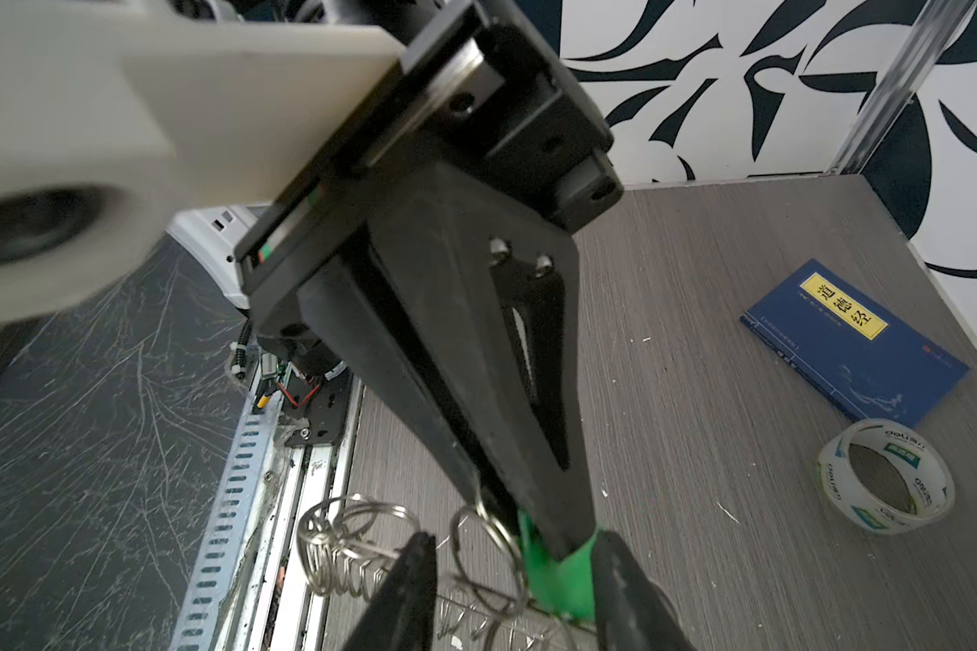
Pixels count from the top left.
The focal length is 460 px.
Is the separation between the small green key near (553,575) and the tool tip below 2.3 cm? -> Yes
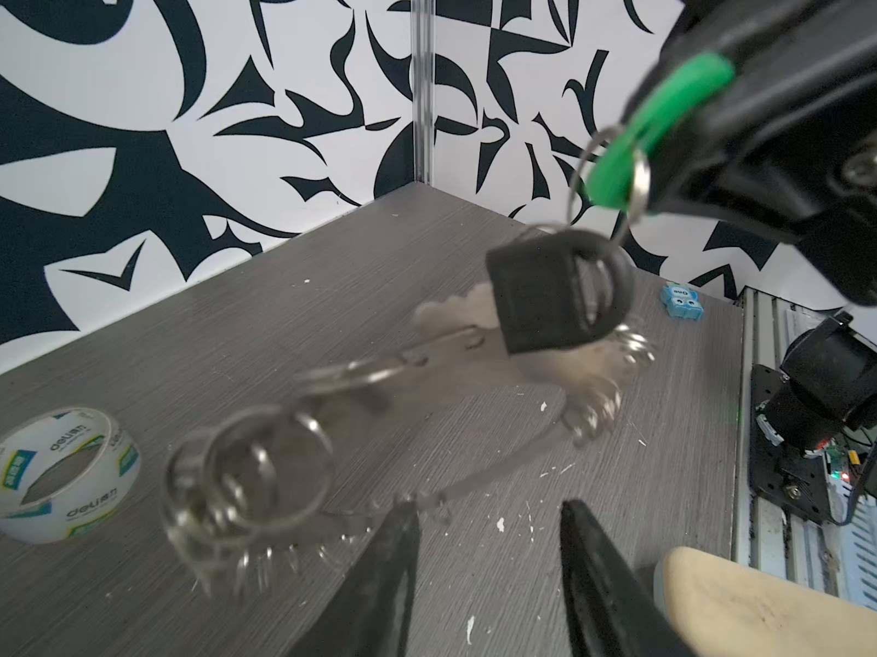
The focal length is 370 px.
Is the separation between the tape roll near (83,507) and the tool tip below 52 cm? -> Yes
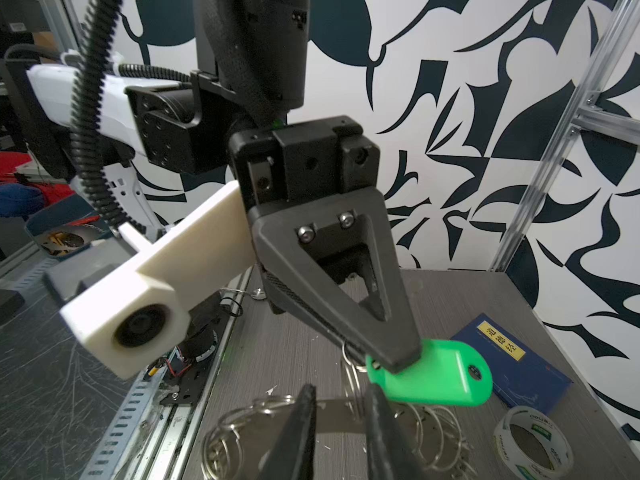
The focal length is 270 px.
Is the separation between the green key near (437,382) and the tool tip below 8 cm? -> Yes
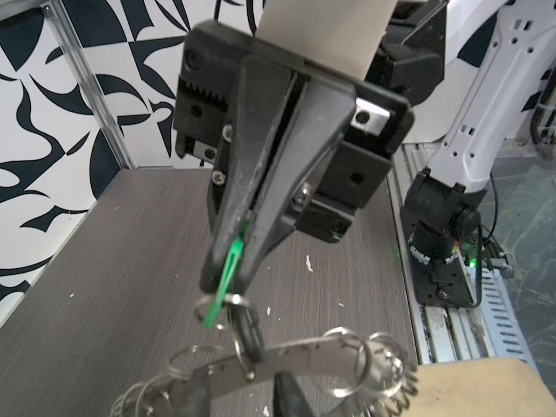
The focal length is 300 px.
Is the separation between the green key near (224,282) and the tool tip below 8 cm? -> Yes
